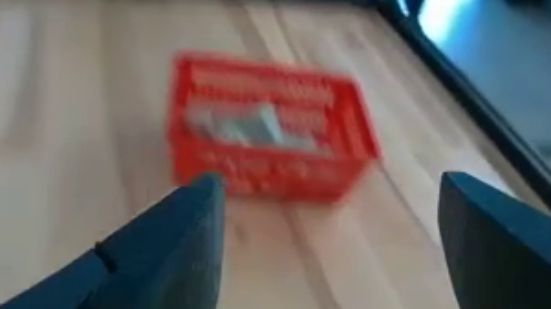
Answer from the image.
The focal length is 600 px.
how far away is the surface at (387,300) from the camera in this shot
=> 39.5 centimetres
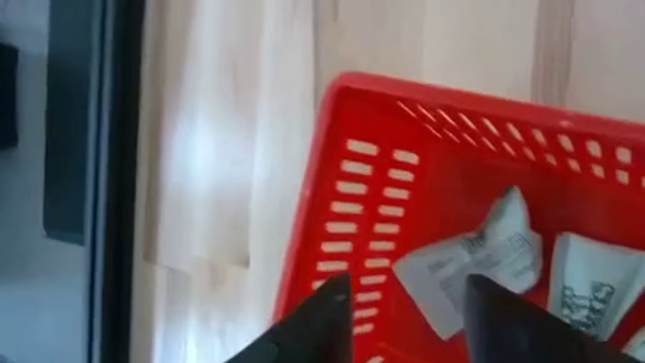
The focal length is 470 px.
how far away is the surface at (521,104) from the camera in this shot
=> 11.0 centimetres
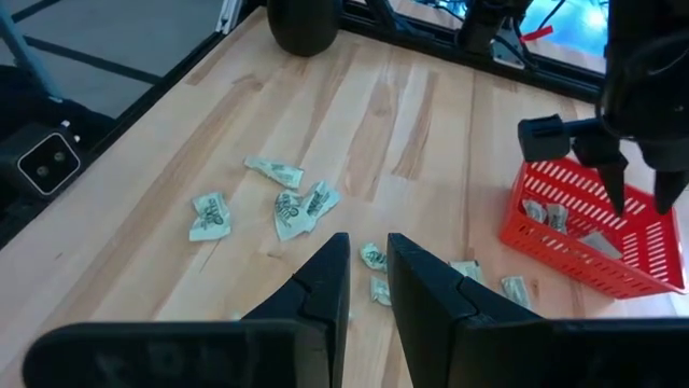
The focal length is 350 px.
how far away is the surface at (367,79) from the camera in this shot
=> 50.2 centimetres
